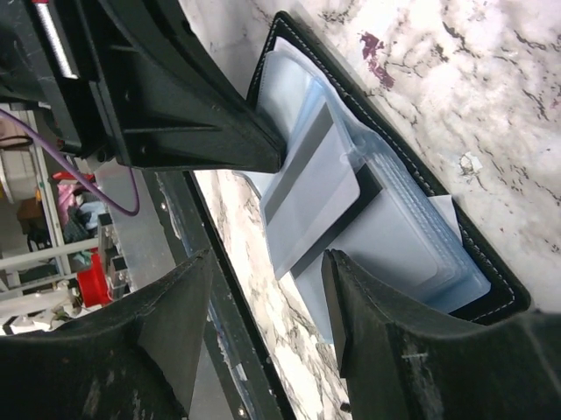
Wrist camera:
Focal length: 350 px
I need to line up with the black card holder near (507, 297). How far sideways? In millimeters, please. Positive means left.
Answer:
-77
